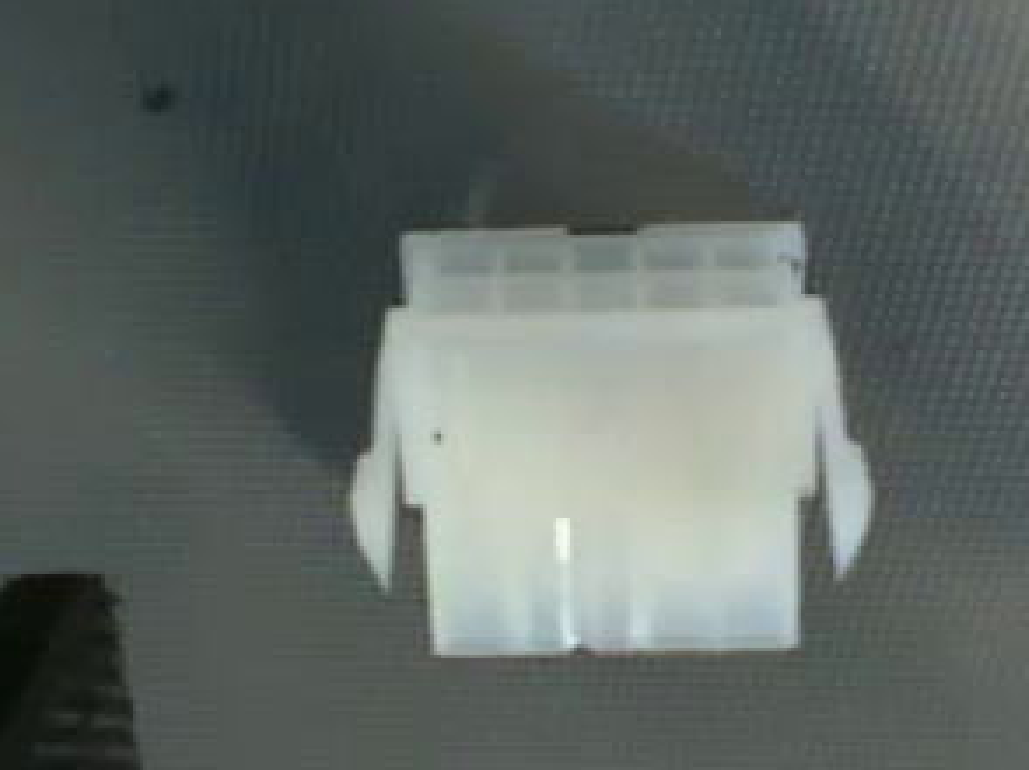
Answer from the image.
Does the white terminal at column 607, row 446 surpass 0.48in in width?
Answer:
yes
